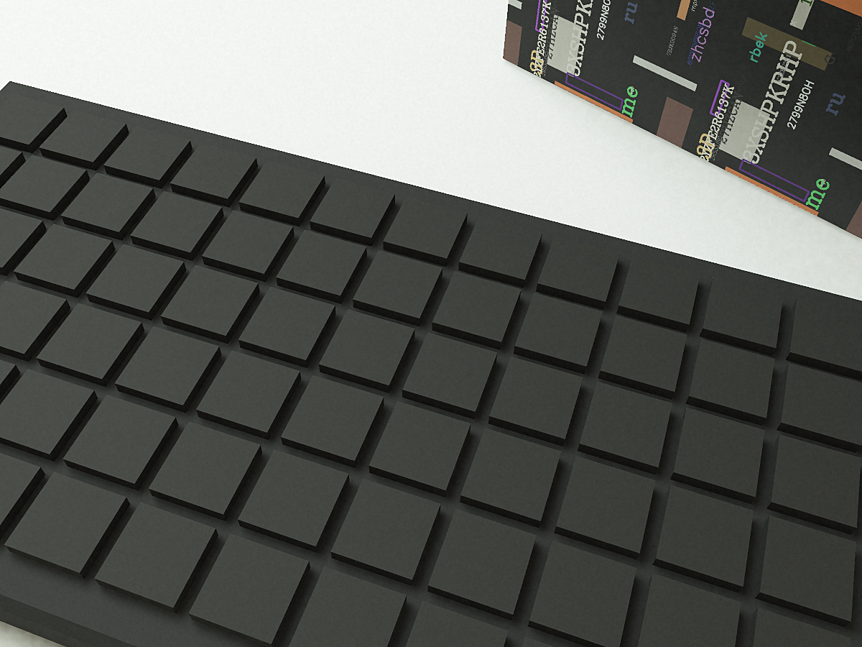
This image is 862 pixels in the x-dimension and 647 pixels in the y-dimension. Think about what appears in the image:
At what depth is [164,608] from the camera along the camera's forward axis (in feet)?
0.53

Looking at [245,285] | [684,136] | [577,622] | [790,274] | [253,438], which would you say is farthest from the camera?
[684,136]

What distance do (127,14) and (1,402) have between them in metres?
0.16

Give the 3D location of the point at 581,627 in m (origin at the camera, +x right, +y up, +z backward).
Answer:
(0.026, -0.053, -0.157)

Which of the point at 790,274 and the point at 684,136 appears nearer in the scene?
the point at 790,274

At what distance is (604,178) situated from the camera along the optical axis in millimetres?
252

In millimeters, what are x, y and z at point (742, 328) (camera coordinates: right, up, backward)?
(69, -1, -199)

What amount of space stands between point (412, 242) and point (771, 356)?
0.09m

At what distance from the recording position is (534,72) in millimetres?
279

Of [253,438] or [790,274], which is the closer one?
[253,438]

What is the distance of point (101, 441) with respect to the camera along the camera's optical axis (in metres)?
0.18

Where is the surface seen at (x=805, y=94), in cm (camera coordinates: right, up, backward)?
(9.4, 5.7, -22.4)

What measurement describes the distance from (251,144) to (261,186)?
0.065 feet

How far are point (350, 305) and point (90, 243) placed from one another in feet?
0.21

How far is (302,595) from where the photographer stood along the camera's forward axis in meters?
0.16

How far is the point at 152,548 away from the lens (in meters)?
0.17

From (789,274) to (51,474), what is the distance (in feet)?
0.59

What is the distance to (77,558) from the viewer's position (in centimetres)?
16.3

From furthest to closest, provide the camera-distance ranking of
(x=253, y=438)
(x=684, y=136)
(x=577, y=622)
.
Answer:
1. (x=684, y=136)
2. (x=253, y=438)
3. (x=577, y=622)

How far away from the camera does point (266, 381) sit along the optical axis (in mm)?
188

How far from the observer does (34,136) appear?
0.23 m

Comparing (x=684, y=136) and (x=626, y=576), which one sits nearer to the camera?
(x=626, y=576)

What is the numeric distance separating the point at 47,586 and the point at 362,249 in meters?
0.10
